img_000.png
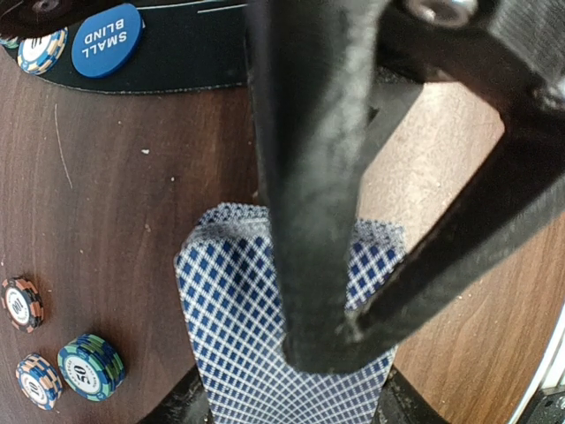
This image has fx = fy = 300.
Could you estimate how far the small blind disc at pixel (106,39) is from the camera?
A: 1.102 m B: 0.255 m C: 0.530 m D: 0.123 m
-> D: 0.123 m
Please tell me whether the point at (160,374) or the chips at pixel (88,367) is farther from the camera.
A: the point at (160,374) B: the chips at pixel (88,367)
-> A: the point at (160,374)
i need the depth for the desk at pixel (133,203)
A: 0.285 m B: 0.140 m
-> B: 0.140 m
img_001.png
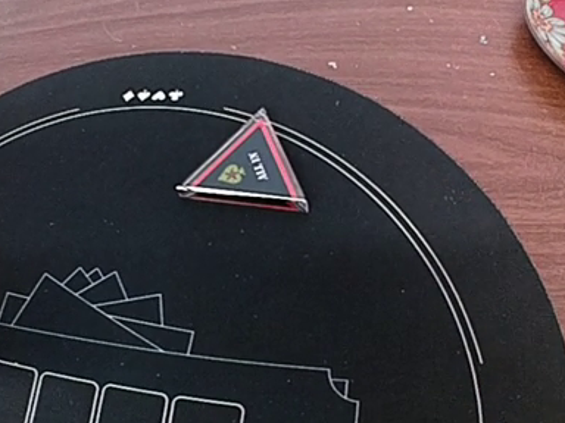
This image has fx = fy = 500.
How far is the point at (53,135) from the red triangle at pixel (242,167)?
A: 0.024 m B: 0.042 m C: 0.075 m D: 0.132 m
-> D: 0.132 m
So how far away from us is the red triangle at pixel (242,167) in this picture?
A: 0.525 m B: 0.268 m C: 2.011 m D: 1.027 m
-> B: 0.268 m
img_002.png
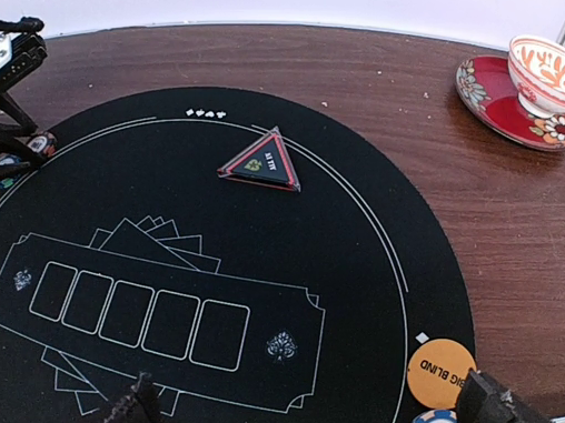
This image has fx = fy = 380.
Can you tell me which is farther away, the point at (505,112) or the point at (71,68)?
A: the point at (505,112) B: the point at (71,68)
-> B: the point at (71,68)
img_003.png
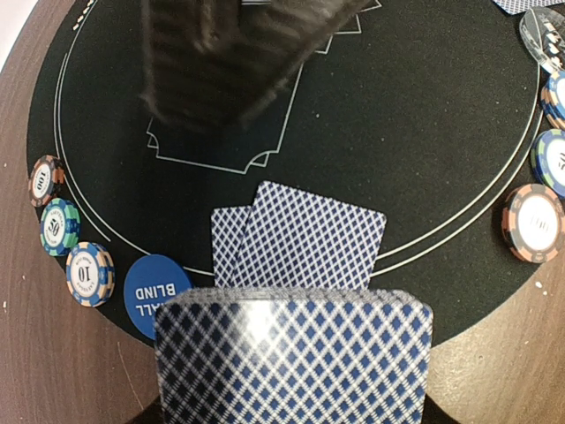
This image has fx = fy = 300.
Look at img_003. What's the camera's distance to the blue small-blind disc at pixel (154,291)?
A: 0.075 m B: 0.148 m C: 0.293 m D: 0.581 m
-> B: 0.148 m
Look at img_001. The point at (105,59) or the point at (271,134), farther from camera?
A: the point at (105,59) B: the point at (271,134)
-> A: the point at (105,59)
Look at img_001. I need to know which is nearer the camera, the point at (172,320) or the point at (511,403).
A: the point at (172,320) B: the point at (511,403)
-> B: the point at (511,403)
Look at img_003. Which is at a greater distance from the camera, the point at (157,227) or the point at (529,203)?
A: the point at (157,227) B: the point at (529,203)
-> A: the point at (157,227)
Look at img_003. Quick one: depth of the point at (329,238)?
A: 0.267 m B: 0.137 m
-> B: 0.137 m
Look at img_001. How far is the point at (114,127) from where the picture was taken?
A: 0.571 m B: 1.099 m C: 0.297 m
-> C: 0.297 m
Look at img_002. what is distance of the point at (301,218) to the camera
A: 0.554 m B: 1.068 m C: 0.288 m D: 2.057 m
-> C: 0.288 m
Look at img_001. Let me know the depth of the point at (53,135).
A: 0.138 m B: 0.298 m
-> B: 0.298 m
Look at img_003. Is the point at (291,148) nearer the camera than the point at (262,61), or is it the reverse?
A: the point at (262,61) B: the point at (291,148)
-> A: the point at (262,61)
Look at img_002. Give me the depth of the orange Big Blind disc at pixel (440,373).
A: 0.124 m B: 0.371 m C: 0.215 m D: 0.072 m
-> C: 0.215 m
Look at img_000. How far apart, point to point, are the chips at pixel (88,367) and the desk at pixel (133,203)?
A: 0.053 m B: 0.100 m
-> B: 0.100 m
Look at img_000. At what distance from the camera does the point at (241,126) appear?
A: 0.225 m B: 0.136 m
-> B: 0.136 m
